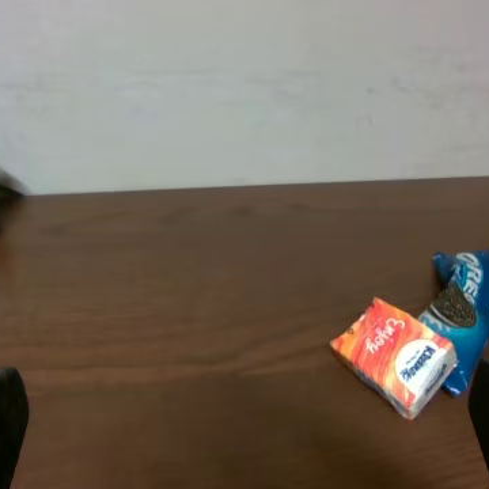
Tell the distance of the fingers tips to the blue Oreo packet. approximately 34.9 centimetres
